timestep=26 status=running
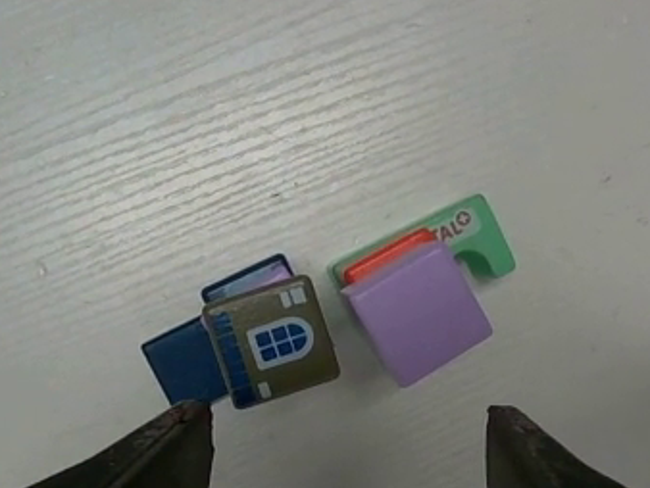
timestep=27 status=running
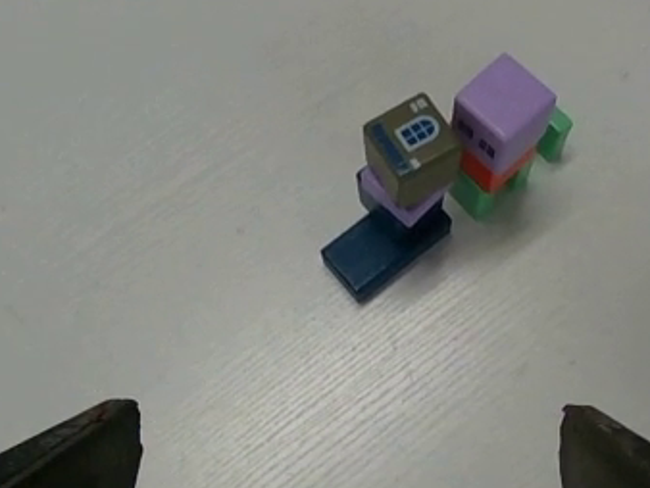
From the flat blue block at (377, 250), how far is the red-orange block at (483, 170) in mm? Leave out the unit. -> 66
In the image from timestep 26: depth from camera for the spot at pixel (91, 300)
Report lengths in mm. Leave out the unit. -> 283
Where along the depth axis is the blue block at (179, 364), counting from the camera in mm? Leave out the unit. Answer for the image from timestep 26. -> 270
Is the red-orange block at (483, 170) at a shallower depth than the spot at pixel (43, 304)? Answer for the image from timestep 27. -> yep
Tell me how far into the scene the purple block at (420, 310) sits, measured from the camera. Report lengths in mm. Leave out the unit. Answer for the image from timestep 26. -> 200
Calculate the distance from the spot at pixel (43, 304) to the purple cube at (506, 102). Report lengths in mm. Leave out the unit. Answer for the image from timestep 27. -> 244
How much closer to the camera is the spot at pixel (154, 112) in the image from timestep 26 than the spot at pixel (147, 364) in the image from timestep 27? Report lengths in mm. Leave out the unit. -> 82
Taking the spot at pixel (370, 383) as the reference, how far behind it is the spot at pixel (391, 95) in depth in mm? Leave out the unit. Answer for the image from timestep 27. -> 57
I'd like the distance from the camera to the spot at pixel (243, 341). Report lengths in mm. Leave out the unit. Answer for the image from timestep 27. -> 368
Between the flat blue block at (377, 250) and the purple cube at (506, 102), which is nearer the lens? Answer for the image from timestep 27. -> purple cube
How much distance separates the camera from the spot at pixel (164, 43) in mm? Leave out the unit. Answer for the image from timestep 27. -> 436
